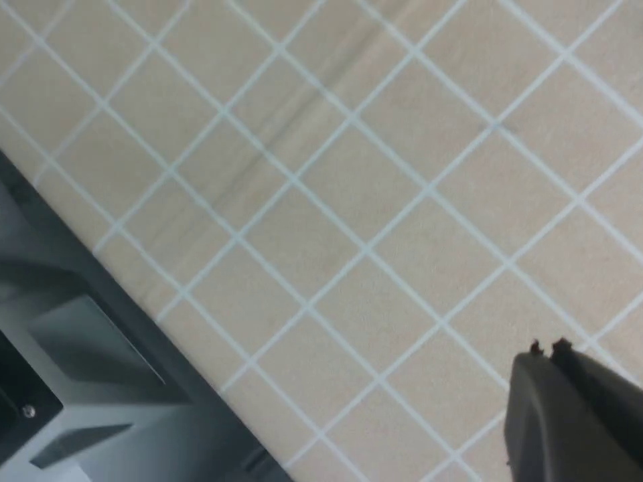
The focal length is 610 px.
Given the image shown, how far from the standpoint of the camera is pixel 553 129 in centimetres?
26.5

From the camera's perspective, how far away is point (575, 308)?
0.874 ft

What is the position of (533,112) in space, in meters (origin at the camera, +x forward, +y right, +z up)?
(0.266, 0.091, 0.056)

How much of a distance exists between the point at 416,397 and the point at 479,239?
0.08 meters

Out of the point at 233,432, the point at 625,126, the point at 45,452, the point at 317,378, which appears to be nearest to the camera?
the point at 625,126

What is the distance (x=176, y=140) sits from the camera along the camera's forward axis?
0.30m

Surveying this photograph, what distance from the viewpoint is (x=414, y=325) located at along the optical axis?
280mm

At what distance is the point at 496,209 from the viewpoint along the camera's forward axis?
0.27 meters

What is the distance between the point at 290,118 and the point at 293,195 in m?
0.04

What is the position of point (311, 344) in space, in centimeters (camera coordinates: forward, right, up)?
(29.0, -0.5, -5.0)

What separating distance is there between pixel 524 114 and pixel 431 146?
0.136 feet

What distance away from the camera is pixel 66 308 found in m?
0.47

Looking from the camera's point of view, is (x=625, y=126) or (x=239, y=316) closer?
(x=625, y=126)

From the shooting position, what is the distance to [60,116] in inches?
12.21

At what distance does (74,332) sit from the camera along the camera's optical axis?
0.46 meters

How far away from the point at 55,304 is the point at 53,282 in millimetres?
62

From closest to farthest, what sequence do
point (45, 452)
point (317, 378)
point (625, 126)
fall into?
point (625, 126), point (317, 378), point (45, 452)

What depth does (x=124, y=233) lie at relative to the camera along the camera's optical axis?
30.6 cm

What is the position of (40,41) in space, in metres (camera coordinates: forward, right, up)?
(0.311, -0.144, 0.102)

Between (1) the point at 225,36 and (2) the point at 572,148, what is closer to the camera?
(2) the point at 572,148

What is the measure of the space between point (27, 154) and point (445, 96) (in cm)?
21.3

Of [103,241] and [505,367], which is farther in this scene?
[103,241]

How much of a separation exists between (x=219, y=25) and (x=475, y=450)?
23.3cm
